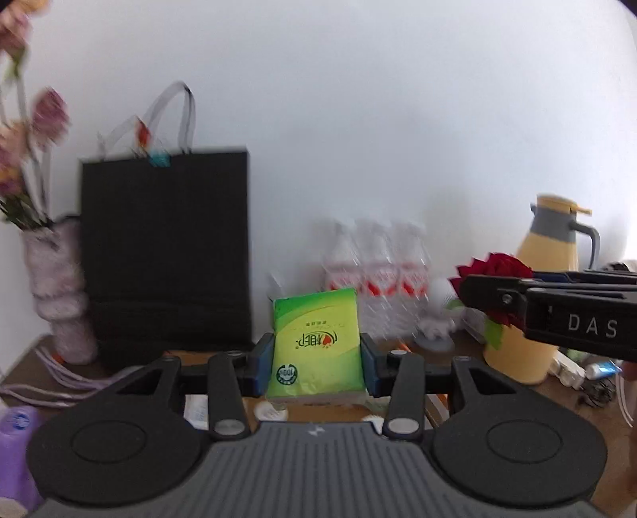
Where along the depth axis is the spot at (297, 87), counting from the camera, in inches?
About 15.8 inches.
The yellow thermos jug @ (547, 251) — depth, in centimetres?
Close to 35.8 centimetres.
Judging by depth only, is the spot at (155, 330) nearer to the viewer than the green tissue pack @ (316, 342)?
No.
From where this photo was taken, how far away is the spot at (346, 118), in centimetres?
Roughly 42.9 centimetres from the viewpoint.
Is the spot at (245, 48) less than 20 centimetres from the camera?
No.
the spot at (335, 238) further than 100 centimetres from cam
No.
